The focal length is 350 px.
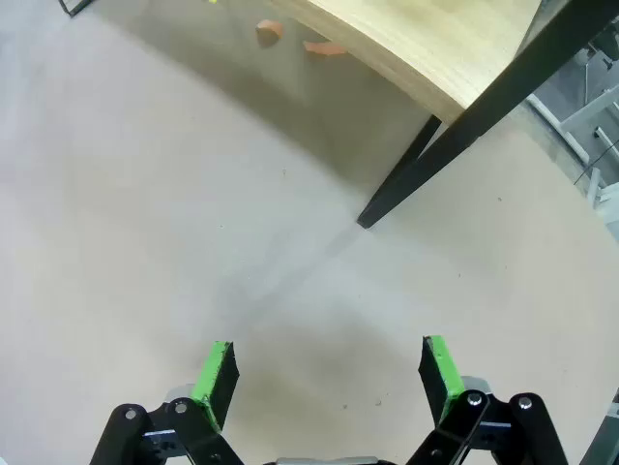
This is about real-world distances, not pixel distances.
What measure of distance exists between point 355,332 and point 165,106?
9.59 inches

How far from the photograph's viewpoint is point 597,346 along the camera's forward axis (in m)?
0.281

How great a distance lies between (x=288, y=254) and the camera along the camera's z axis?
0.854 ft

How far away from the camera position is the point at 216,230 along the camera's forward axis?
257 mm

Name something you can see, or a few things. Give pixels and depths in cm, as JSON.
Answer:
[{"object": "board", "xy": [435, 40], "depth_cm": 11.8}]

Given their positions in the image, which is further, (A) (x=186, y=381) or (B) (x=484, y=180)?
(B) (x=484, y=180)

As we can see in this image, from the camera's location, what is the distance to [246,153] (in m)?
0.269

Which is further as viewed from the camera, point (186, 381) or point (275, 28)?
point (275, 28)

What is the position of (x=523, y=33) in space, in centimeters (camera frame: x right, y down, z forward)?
(10.8, -10.3, 12.8)

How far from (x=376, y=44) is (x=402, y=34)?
0.046 feet

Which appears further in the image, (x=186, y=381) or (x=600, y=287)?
(x=600, y=287)

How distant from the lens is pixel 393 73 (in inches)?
4.79

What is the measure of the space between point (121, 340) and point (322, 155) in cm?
21.6

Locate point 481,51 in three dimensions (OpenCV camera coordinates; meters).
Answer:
(0.074, -0.080, 0.120)

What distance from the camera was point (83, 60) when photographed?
0.267 meters

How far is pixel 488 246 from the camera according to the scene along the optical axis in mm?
280

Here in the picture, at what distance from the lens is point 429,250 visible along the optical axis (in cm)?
27.3

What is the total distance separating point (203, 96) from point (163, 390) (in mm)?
242
